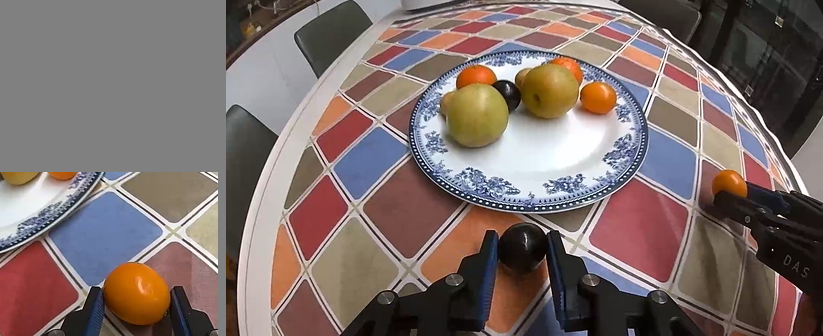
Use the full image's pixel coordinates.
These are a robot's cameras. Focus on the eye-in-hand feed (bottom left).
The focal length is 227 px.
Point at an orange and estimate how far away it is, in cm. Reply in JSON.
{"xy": [136, 293], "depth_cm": 10.8}
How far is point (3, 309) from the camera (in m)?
0.139
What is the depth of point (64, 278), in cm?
15.1
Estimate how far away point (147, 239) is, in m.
0.165
